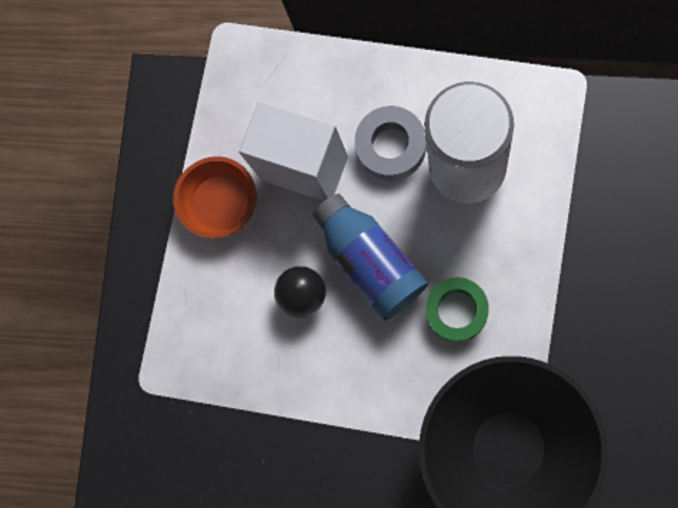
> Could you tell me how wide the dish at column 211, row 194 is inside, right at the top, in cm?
6.2cm.
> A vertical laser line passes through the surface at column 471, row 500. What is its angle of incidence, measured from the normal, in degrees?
55°.
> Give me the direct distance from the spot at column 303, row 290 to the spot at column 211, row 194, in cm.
13.0cm.
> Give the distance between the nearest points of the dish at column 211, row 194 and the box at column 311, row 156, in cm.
0.4cm.
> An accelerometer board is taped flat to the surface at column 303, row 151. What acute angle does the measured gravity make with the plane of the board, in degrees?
90°.
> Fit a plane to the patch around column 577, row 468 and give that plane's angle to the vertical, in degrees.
33°.
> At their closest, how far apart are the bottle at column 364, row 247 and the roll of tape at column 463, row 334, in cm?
0.5cm.
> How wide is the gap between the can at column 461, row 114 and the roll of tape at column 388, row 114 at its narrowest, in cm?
0.5cm.
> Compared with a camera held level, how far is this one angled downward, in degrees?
77°.
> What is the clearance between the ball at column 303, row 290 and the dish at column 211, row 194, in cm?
5.2cm.
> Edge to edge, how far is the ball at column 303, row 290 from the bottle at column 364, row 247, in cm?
1.7cm.
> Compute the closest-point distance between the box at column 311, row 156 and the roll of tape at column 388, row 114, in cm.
0.8cm.
